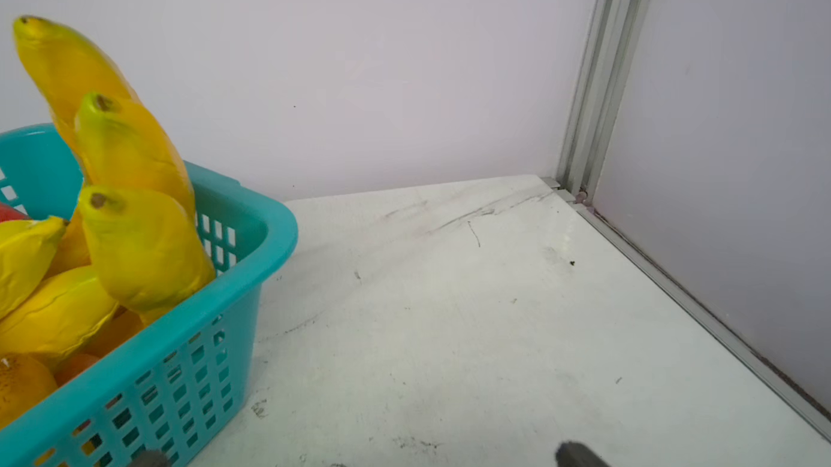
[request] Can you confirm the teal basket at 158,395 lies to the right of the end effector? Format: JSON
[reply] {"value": false}
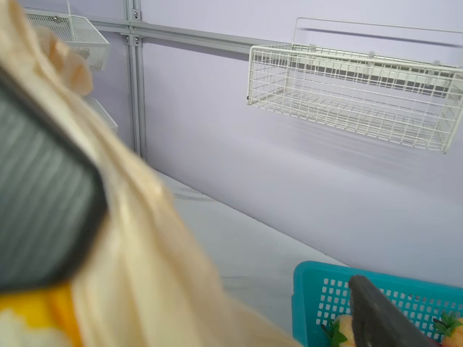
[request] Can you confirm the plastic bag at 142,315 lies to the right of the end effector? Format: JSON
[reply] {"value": false}
